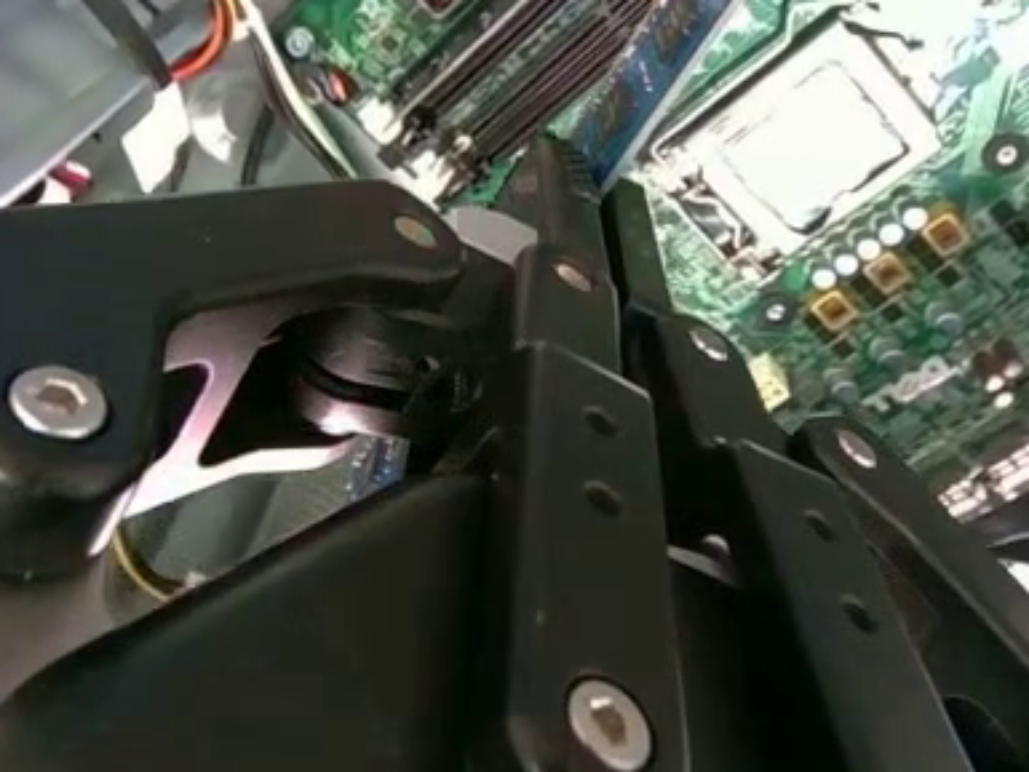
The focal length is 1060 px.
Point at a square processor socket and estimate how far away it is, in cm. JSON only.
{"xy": [819, 134], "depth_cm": 27.7}
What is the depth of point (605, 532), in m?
0.082
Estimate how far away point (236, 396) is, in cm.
11.0
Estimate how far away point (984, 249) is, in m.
0.295
